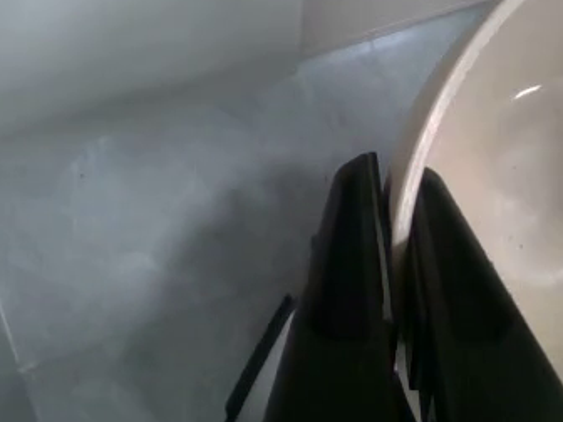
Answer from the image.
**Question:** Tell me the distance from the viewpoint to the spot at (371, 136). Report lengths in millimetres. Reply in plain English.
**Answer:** Estimated at 724 mm.

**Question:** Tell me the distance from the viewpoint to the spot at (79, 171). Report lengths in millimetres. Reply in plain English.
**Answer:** Estimated at 705 mm.

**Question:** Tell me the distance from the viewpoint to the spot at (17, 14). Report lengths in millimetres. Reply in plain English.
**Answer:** Estimated at 327 mm.

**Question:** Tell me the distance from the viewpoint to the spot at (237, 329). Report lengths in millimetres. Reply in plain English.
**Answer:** Estimated at 705 mm.

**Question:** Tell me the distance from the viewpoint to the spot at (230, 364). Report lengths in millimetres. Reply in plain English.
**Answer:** Estimated at 703 mm.

